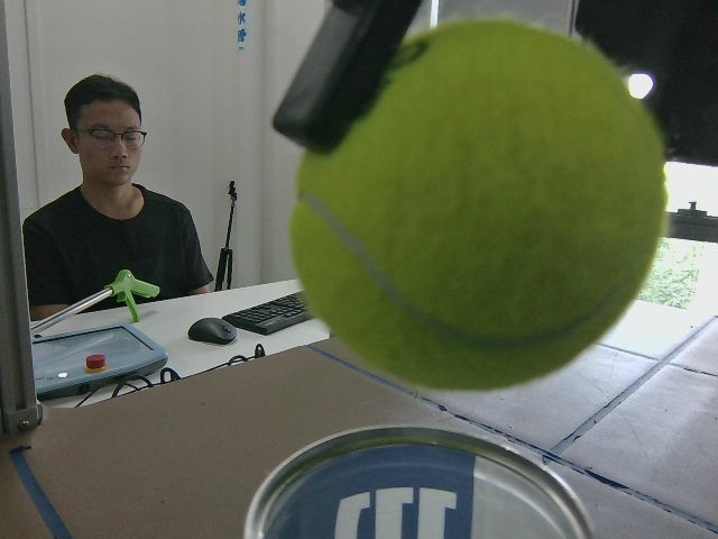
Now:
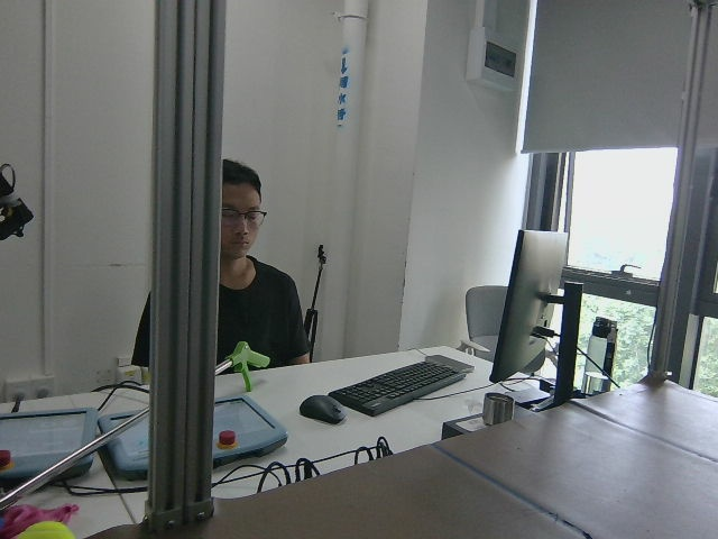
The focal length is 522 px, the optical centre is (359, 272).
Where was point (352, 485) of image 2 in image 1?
[210, 385]
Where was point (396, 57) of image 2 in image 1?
out of view
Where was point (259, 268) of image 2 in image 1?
[148, 197]
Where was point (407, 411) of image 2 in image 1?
[302, 326]
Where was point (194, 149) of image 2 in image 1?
out of view
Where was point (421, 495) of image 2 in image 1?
[281, 388]
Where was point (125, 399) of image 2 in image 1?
out of view
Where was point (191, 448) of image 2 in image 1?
[7, 354]
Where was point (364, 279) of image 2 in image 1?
[279, 213]
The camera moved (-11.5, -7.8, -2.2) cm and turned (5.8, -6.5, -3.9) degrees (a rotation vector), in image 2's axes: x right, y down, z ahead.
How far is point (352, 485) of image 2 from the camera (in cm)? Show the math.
In image 1: (210, 385)
Lens distortion: small
With the camera's turn undone = (210, 385) rotated by (-5.8, 6.5, 3.9) degrees = (260, 429)
Shift in x = 260 - 352 = -92 px
Pixels from centre = 260 - 359 = -99 px
Depth = (focal length × move right - pixels from centre × move ahead) / shift = (522 × (-11.5) - (-99) × (-2.2)) / (-92) = (-6003 - 217.8) / (-92) = -6220.8 / (-92) = 67.6 cm
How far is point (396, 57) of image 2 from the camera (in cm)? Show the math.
In image 1: out of view, so can't triangulate
Depth ≈ 248.1 cm
